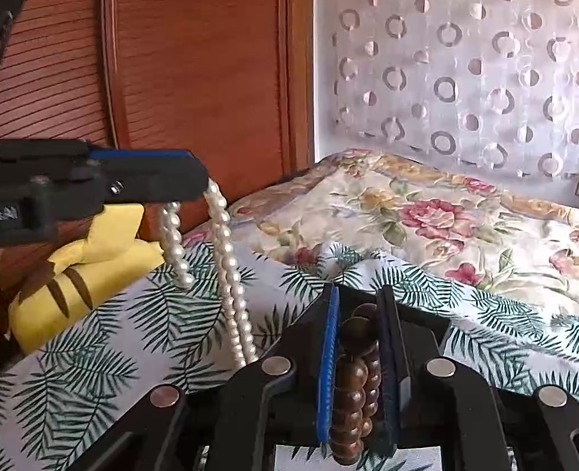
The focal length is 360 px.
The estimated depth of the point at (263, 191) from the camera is 126.5 cm.
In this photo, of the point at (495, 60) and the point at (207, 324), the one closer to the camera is the point at (207, 324).
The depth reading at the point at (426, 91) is 186.3 cm.
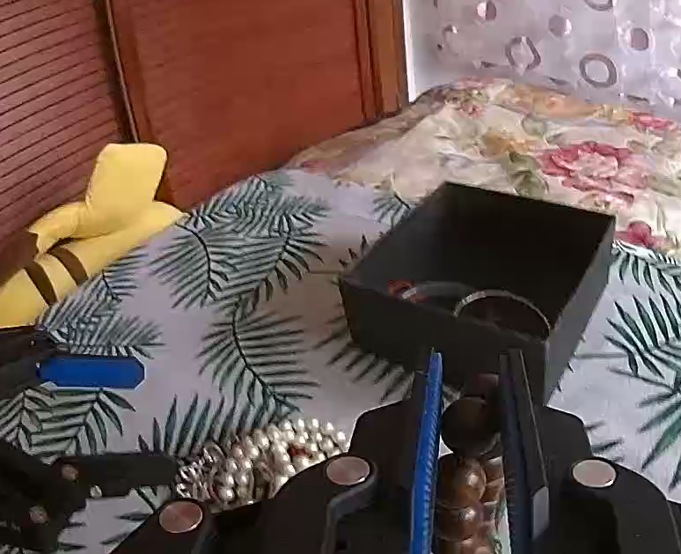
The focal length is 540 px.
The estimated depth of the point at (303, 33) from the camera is 123.1 cm.
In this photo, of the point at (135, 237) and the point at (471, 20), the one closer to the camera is the point at (135, 237).
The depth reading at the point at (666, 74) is 167.0 cm.
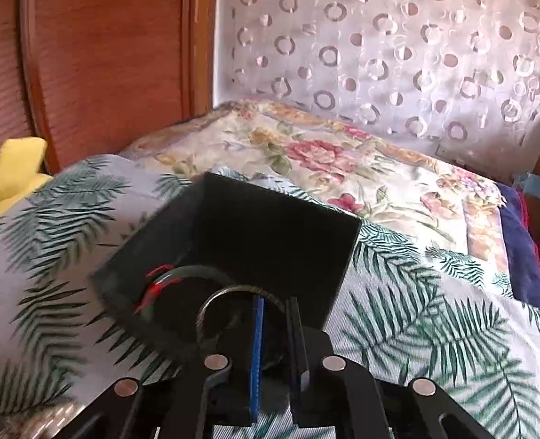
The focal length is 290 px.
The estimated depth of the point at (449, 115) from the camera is 153.4 cm.
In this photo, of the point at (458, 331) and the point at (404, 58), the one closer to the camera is the point at (458, 331).
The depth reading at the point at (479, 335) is 17.8 cm.
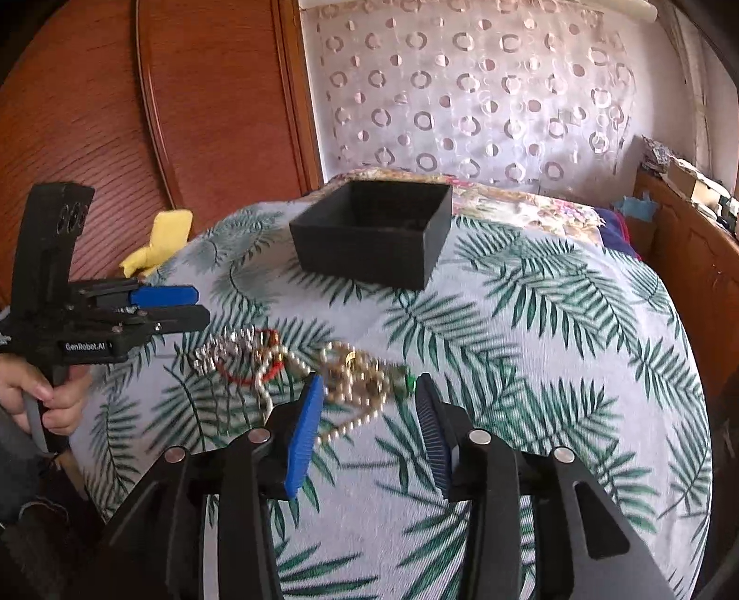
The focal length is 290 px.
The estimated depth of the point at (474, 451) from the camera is 6.9 cm.
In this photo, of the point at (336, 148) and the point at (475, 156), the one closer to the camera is the point at (475, 156).
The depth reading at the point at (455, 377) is 17.7 cm.
